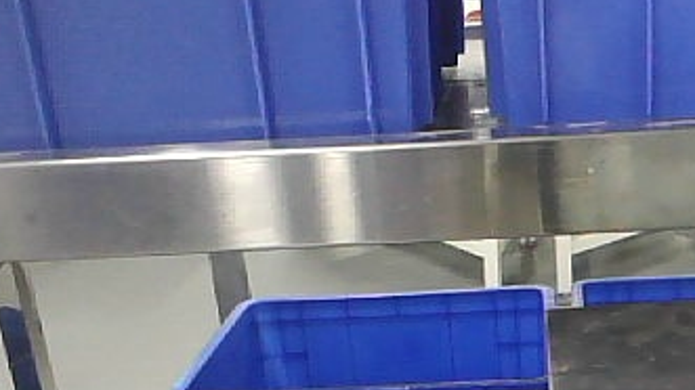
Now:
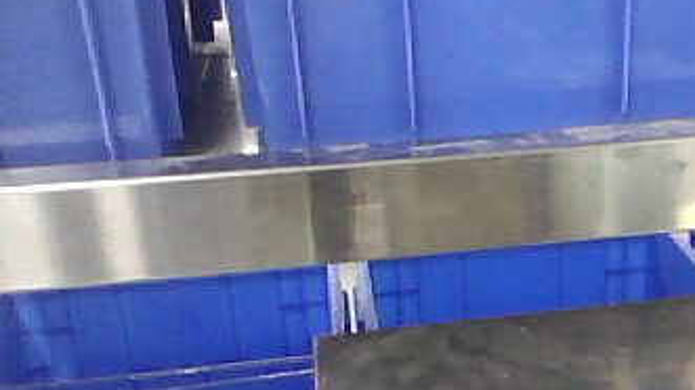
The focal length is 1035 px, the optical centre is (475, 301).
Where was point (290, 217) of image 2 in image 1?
[528, 185]
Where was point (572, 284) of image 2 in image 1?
out of view
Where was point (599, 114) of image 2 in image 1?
out of view
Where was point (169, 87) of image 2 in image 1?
[424, 71]
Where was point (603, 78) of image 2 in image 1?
out of view
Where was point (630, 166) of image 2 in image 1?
out of view
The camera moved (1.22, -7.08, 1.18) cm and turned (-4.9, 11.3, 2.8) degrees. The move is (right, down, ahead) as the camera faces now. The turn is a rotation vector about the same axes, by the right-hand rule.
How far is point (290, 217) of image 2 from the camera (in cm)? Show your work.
Match in image 1: (528, 185)
Lens distortion: small
Corrected for the turn = (528, 185) rotated by (4.9, -11.3, -2.8) degrees = (314, 95)
Disparity in y = 95 - 217 = -122 px
Pixels from centre = 95 - 301 = -206 px
Depth = (focal length · move down - pixels from centre · move ahead) / disparity = (1035 · (-7.08) - (-206) · 1.18) / (-122) = (-7327.8 - (-243.08)) / (-122) = -7084.72 / (-122) = 58.1 cm
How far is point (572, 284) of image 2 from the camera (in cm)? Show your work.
Match in image 1: out of view, so can't triangulate
Depth ≈ 138.5 cm
